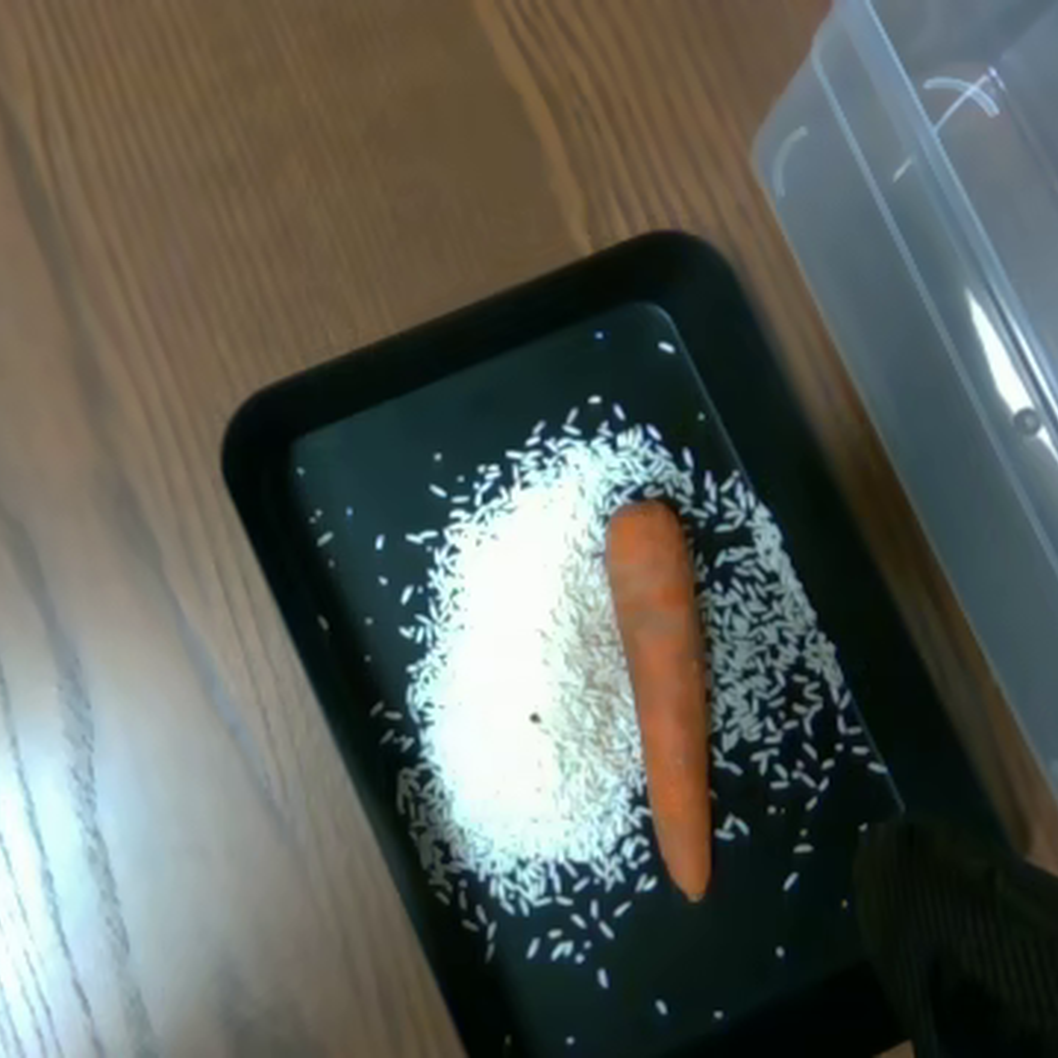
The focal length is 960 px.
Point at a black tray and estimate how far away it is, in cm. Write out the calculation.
Position in the image: (409, 412)
Edges: (367, 808), (883, 587)
Size in pixels = √((883 − 367)² + (808 − 587)²) = 561 px
Physical size ≈ 20.1 cm
Depth = focal length × physical size / size in pixels = 960 × 20.1 / 561 = 34.4 cm
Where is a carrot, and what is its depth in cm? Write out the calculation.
Position in the image: (650, 562)
Edges: (640, 505), (704, 893)
Size in pixels = √((704 − 640)² + (893 − 505)²) = 393 px
Physical size ≈ 13.7 cm
Depth = focal length × physical size / size in pixels = 960 × 13.7 / 393 = 33.5 cm
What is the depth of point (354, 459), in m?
0.351
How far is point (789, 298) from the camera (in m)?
0.368
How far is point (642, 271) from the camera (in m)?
0.354
